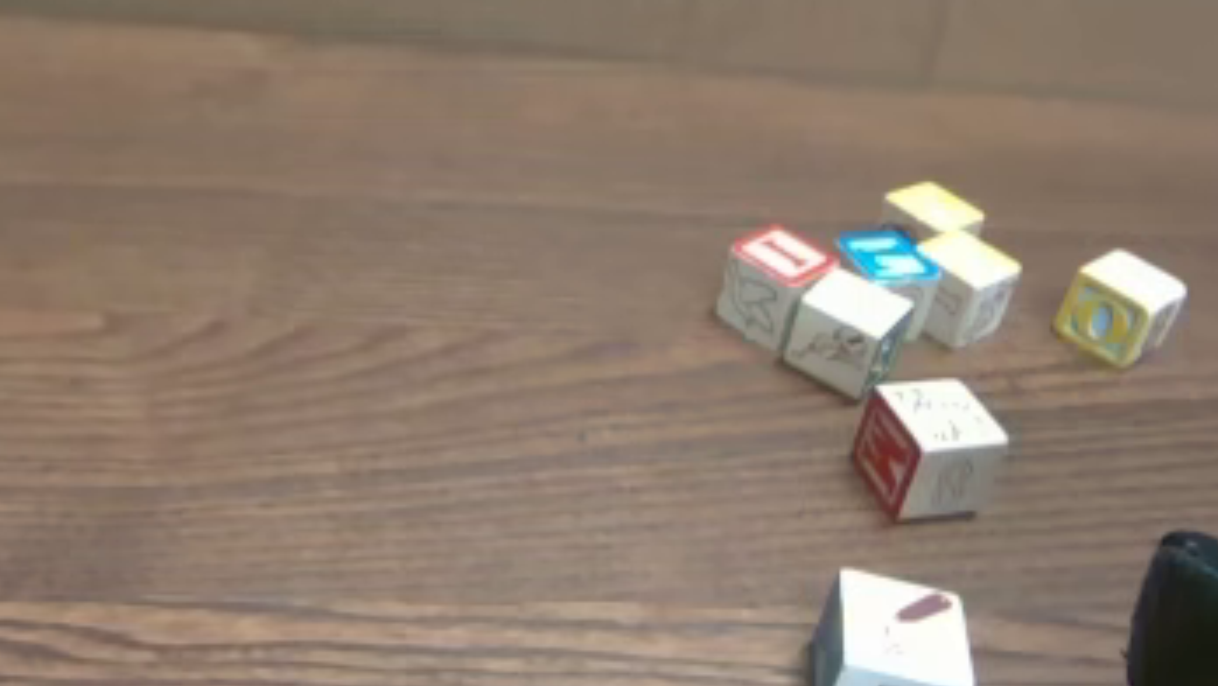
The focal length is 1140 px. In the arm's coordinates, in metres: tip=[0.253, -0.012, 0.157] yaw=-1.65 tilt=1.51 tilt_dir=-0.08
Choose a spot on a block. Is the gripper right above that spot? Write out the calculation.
Block: at (894, 680)
Going straight down, the gripper lands: below the image
Gap right in the image ≈ 0.105 m
Gap up in the image ≈ 0.108 m
Image right, in the arm's axes = (cos(yaw), sin(yaw)) = (cos(-1.65), sin(-1.65)) = (-0.079, -0.997)
Image up, in the arm's axes = (-sin(yaw), cos(yaw)) = (0.997, -0.079)
Move = gap right * image right + gap up * image up = 0.105 * (-0.079, -0.997) + 0.108 * (0.997, -0.079) = (0.099, -0.113) m
Goal = tip + move = (0.253, -0.012) + (0.099, -0.113) = (0.352, -0.125) m
Distance to move = sqrt(0.099^2 + (-0.113)^2) = 0.150 m
Lined up (within 0.02 m)? 0.150 >= 0.02, so no
